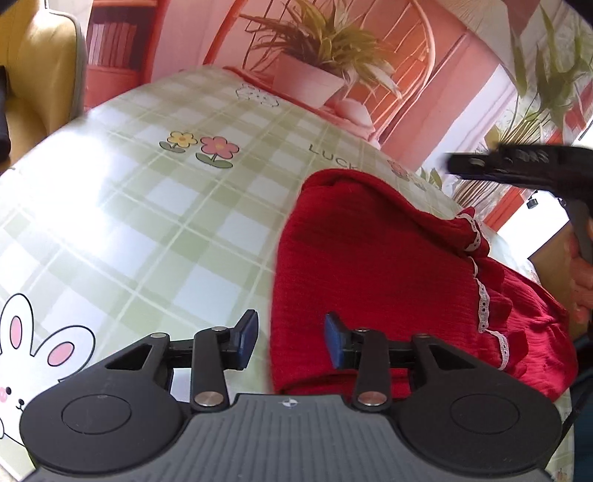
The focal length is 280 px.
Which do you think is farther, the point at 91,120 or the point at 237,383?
the point at 91,120

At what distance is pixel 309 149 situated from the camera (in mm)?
343

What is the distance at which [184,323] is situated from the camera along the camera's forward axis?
0.15 metres

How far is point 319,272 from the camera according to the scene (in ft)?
0.64

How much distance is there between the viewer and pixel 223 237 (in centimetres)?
20.3

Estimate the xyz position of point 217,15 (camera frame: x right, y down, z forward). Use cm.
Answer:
(-14.0, -45.1, 38.1)

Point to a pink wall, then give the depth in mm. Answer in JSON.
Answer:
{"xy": [185, 37], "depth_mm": 415}

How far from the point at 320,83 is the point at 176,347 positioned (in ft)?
1.78

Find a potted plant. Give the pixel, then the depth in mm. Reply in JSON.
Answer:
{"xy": [319, 56], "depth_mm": 438}

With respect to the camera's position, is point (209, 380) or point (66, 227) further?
point (66, 227)

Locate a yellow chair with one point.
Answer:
[37, 74]

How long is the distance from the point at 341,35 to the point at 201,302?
0.51 m

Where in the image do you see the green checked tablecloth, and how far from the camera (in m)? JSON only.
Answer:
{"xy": [148, 208], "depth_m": 0.192}

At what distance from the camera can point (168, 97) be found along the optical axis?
314mm

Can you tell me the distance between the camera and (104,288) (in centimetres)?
14.3

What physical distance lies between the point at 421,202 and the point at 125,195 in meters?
0.39

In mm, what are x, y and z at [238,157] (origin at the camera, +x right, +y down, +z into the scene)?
(-53, -98, 273)

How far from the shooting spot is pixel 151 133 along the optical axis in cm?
25.0

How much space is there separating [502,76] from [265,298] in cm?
63.3

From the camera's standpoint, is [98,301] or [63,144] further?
[63,144]

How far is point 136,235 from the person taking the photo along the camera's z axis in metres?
0.17
